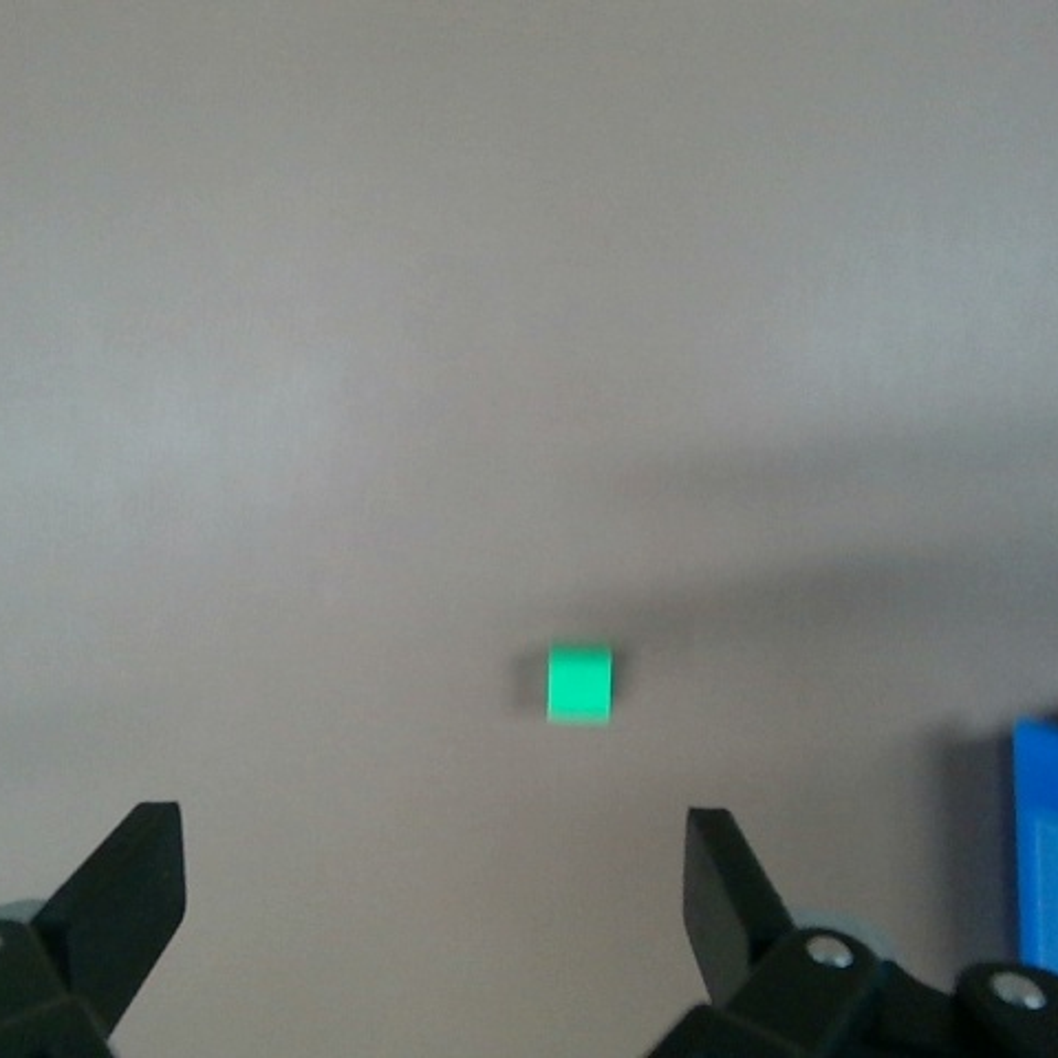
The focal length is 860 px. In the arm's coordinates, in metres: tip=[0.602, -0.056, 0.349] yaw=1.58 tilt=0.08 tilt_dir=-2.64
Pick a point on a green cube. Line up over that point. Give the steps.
Green cube: at (578, 673)
Spot straight below the gripper: (495, 632)
Gap right in the image ≈ 0.048 m
Gap up in the image ≈ -0.021 m
Image right, in the arm's axes = (cos(yaw), sin(yaw)) = (cos(1.58), sin(1.58)) = (-0.009, 1.000)
Image up, in the arm's axes = (-sin(yaw), cos(yaw)) = (-1.000, -0.009)
Move = gap right * image right + gap up * image up = 0.048 * (-0.009, 1.000) + (-0.021) * (-1.000, -0.009) = (0.021, 0.048) m
Goal = tip + move = (0.602, -0.056) + (0.021, 0.048) = (0.623, -0.008) m
Length of the move = sqrt(0.021^2 + 0.048^2) = 0.052 m
Lined up before the move (within 0.02 m)? 0.052 >= 0.02, so no
